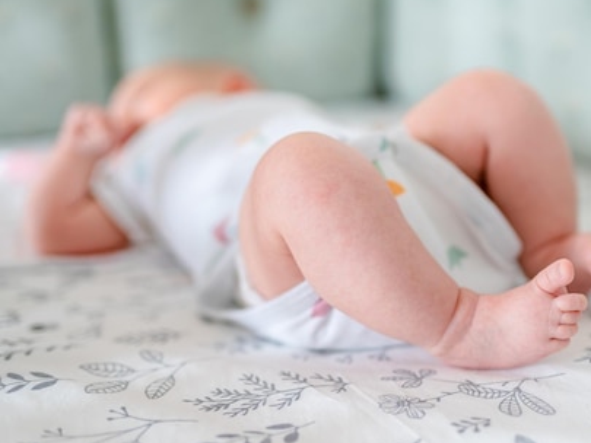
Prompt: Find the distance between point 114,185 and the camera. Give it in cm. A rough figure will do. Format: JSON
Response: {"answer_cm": 113}

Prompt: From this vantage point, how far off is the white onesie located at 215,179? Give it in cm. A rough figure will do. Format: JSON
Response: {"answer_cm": 101}

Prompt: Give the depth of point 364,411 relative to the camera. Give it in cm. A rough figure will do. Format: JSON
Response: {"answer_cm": 76}

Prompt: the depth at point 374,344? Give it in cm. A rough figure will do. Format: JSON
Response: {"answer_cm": 86}

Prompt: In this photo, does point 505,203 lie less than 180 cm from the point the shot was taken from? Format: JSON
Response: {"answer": true}

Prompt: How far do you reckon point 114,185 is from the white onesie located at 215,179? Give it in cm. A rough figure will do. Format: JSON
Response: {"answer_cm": 16}

